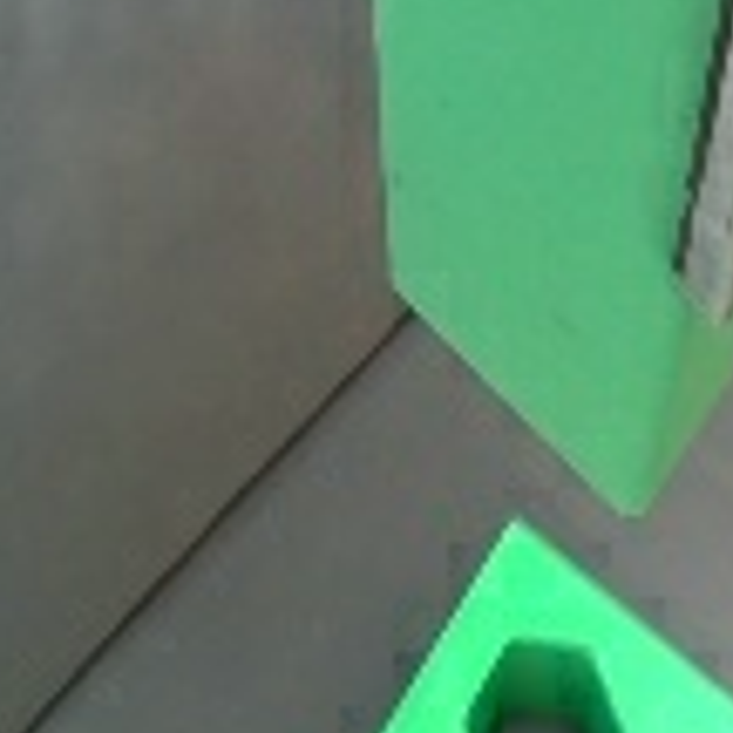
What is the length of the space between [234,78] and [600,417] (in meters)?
0.303

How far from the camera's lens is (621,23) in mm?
128

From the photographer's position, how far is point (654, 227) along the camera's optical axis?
0.144 meters

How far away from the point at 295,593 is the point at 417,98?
29.4 centimetres

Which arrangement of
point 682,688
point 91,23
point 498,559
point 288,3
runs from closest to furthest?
1. point 682,688
2. point 498,559
3. point 91,23
4. point 288,3

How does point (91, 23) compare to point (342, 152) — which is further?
point (342, 152)

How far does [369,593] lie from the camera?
0.440 meters

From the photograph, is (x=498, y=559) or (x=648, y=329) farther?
(x=498, y=559)

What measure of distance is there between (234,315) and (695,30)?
1.139 feet

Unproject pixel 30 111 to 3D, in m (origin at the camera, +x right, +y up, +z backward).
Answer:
(-0.126, 0.073, -0.414)

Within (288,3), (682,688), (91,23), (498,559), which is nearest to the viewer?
(682,688)

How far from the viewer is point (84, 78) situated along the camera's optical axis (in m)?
0.422

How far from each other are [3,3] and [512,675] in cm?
26.6

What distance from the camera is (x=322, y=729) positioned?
0.418m

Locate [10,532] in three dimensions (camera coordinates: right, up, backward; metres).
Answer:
(-0.132, -0.046, -0.418)

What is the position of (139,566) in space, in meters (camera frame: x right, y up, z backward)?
(-0.090, -0.059, -0.441)

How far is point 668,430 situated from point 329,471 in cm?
30.3

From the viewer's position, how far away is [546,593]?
380 millimetres

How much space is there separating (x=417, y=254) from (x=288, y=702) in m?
0.259

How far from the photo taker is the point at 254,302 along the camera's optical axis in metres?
0.457

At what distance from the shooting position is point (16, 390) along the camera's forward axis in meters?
0.416

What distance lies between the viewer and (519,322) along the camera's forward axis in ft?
0.597
